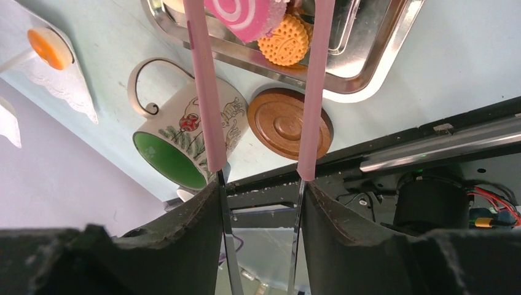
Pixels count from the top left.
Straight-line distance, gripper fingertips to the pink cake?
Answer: 4.9 inches
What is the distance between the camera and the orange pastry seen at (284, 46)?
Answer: 9.3 inches
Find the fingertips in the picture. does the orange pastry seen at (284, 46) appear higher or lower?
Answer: higher
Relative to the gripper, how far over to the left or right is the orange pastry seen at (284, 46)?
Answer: right: 0.8 inches
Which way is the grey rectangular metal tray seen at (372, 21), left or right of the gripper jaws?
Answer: right
